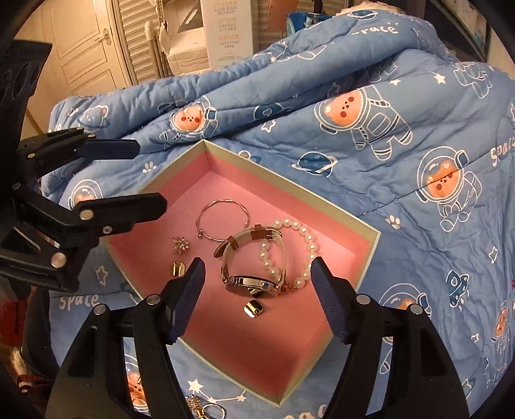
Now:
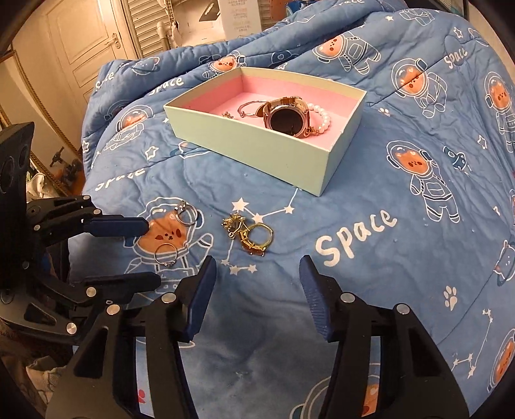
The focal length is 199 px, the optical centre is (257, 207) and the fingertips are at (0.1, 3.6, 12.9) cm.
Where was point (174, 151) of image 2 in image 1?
[124, 284]
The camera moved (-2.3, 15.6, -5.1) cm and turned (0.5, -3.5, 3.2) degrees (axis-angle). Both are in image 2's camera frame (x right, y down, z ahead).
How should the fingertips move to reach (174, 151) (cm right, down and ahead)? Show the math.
In image 1: (124, 284)
Lens distortion: too large to triangulate
Depth by eye ≈ 21.6 cm
Right of the camera ≈ -9.9 cm
Down from the camera ≈ -6.7 cm
From the fingertips = (right, down, depth) - fingertips = (-9.9, -6.7, 21.6) - (0.1, 3.6, 12.9) = (-10.0, -10.3, 8.7) cm
Is that point where the fingertips would close? no
